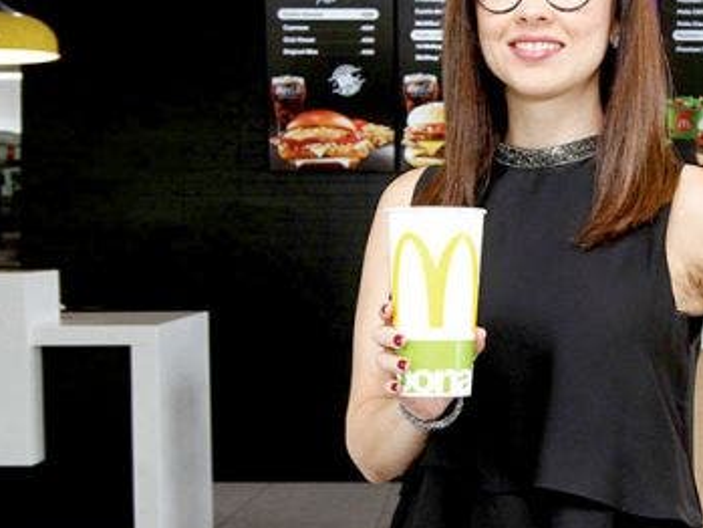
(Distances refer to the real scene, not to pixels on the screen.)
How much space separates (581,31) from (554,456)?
1.11 feet

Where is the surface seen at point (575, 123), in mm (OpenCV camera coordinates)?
(185, -116, 1420)

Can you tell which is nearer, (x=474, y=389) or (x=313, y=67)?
(x=474, y=389)

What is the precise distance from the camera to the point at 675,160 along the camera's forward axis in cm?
140

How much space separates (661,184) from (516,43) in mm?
161

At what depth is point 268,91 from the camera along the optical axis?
8281 millimetres

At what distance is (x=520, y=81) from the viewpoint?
4.51 feet

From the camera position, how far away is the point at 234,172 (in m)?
8.46

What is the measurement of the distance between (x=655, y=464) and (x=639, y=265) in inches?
6.2

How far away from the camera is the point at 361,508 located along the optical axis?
756cm

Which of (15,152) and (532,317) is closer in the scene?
(532,317)

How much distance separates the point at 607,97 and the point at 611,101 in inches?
2.0

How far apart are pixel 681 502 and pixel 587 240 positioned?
220 mm

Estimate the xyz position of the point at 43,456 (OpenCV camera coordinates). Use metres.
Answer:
(-1.10, 0.69, 6.28)

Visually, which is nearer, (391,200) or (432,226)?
(432,226)

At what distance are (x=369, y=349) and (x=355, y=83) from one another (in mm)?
6864

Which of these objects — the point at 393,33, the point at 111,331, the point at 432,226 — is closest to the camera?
the point at 432,226

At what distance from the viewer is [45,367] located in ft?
20.7

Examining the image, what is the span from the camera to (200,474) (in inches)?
267

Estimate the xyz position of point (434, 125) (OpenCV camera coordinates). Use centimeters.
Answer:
(39, -66, 823)

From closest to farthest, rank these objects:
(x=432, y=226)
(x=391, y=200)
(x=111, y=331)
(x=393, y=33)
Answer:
(x=432, y=226)
(x=391, y=200)
(x=111, y=331)
(x=393, y=33)

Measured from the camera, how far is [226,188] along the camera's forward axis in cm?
846

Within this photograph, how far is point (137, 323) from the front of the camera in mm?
6504
